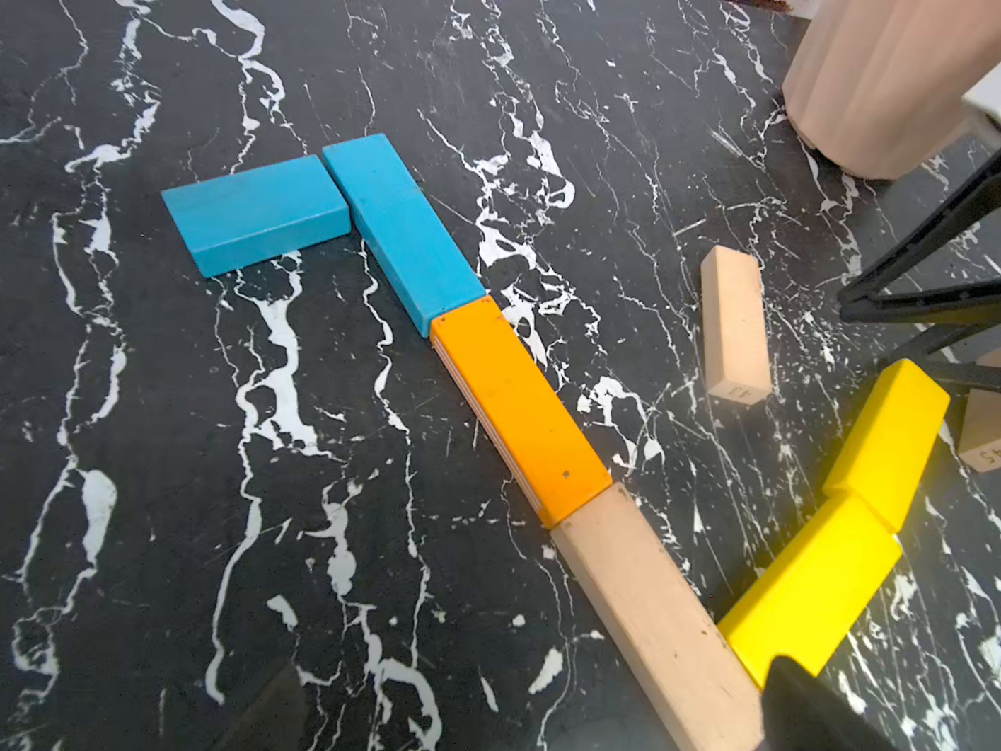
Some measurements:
Can I get the width of the orange plank @ x=521, y=411? Tell me briefly.
30 millimetres wide.

How long does the orange plank @ x=521, y=411 measure from end to end? Tell me briefly.
I make the orange plank @ x=521, y=411 about 86 millimetres.

Tell me the distance from the viewpoint to the orange plank @ x=521, y=411. Tell me briefly.
It's 179 millimetres away.

